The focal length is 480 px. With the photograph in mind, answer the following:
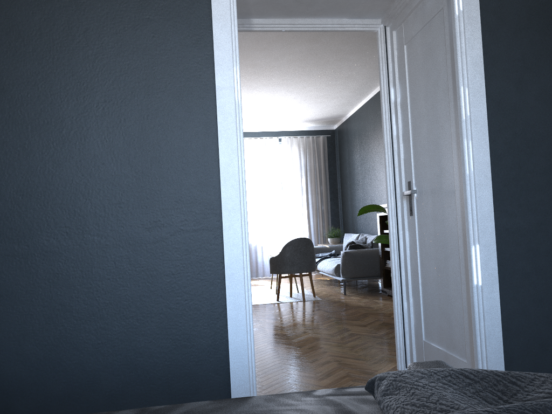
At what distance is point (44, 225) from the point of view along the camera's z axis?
1873 mm

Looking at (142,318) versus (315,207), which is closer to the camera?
(142,318)

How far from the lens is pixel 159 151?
194 cm

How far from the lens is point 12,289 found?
1848 mm

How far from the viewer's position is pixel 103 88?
6.30ft

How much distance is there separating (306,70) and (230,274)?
193 inches

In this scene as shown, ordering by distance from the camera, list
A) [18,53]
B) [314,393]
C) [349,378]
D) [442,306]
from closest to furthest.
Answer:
[314,393], [18,53], [442,306], [349,378]

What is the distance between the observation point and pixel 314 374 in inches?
119

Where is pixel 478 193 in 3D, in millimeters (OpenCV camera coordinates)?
(881, -90, 2075)

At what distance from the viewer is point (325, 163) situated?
9706 millimetres

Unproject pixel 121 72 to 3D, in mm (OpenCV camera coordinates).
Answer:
(-627, -575, 1932)

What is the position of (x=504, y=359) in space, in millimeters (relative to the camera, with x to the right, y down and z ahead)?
(1001, 632, 2090)

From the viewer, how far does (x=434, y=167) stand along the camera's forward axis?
2579 mm

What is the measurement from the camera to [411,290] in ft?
9.64

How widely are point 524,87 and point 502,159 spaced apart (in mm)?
349

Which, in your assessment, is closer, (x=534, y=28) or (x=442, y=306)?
(x=534, y=28)

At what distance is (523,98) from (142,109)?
5.48 ft

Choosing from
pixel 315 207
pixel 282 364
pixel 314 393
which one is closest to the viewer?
pixel 314 393

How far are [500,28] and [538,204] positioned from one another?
2.65 ft

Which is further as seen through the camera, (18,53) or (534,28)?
(534,28)

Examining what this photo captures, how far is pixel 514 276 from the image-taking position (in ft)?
6.93

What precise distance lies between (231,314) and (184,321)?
0.19 m

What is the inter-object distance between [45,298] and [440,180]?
195cm
